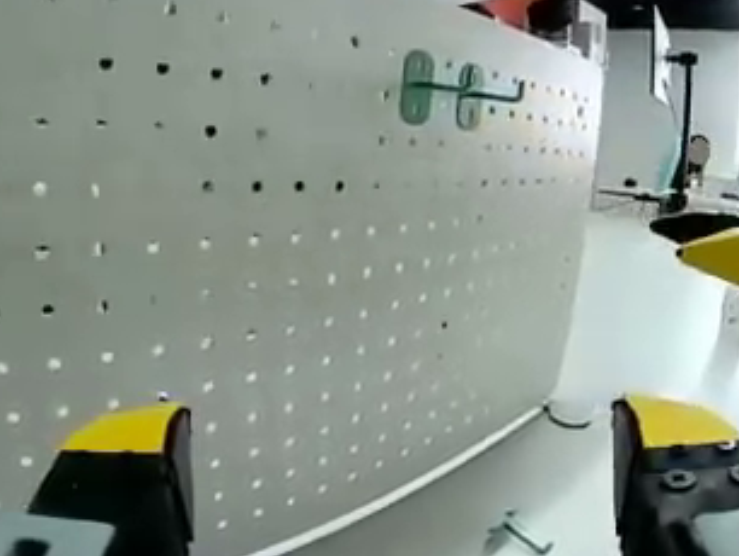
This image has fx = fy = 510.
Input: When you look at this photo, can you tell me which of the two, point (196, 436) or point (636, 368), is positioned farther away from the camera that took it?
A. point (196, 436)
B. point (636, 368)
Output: B. point (636, 368)
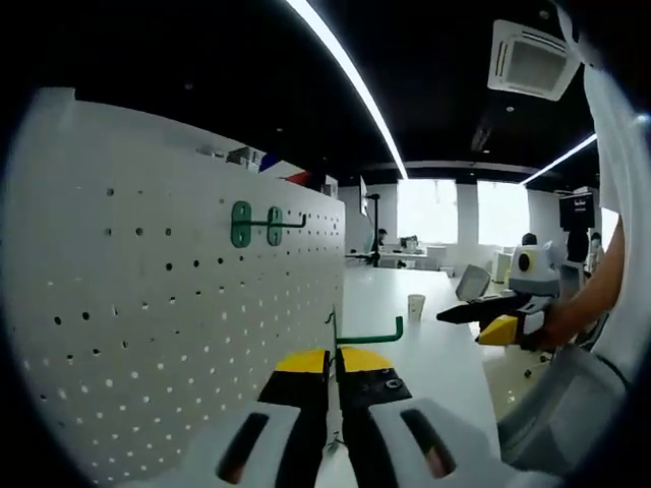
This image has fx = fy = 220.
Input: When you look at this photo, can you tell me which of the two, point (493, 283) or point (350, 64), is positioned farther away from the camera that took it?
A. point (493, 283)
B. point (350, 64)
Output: A. point (493, 283)
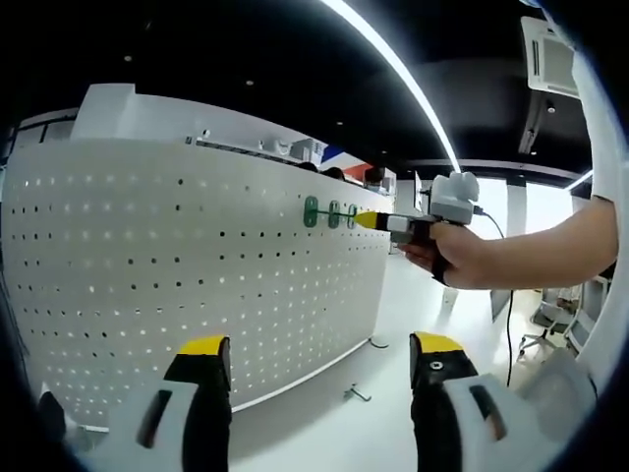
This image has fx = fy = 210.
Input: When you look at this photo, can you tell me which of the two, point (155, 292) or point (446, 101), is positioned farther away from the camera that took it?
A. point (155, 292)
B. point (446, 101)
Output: B. point (446, 101)
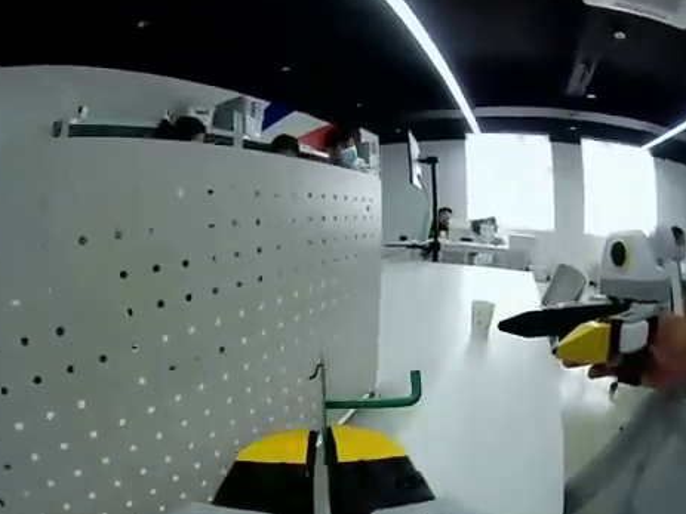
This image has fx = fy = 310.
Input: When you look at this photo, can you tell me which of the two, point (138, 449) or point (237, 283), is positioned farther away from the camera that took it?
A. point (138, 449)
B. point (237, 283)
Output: B. point (237, 283)
